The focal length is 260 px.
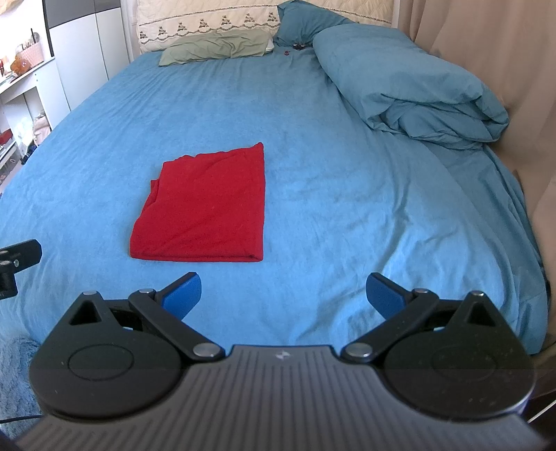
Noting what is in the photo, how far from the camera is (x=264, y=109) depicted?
74.6 centimetres

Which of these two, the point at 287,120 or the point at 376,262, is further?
the point at 287,120

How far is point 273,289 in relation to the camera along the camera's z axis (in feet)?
1.211

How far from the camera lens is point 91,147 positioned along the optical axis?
2.197 ft

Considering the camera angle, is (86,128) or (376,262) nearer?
(376,262)

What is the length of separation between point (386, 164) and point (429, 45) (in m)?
0.860

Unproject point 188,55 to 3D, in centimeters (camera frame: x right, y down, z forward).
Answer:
(-56.4, -98.0, 119.1)

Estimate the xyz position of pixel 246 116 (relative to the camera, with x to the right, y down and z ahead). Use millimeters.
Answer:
(-115, -323, 727)

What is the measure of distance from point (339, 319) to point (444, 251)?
9.60 inches

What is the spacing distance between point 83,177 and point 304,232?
63.5cm

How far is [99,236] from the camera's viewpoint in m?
0.419

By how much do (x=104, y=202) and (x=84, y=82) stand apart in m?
1.338

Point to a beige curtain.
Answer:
(487, 52)

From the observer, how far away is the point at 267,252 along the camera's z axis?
41.2cm

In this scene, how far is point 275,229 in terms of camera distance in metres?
0.445

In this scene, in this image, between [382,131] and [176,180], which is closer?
[176,180]

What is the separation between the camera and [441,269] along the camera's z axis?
15.16 inches

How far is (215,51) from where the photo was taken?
1.193m
